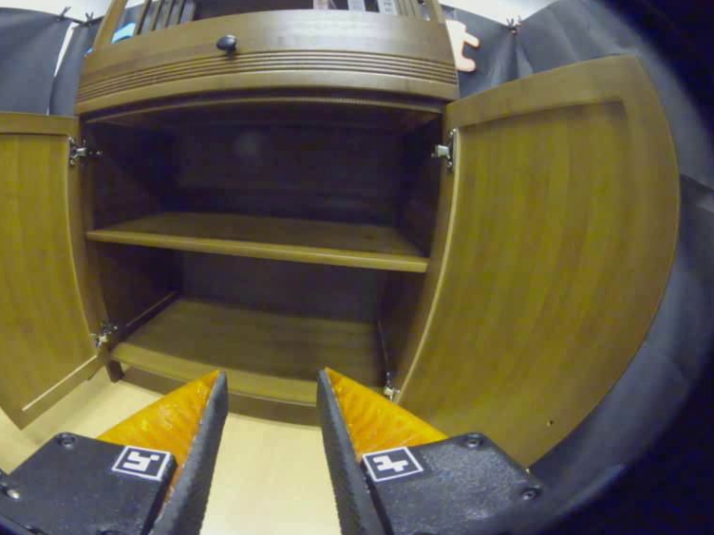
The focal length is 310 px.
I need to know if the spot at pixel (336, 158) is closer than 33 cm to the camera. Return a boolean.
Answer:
False
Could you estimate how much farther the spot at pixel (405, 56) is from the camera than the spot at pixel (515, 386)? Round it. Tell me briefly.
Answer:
Approximately 7 cm.
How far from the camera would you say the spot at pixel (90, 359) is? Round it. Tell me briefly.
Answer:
About 37 cm.
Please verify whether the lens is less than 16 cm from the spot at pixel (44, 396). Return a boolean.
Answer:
False
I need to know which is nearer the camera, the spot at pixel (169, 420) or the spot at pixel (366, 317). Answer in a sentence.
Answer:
The spot at pixel (169, 420) sits closer.
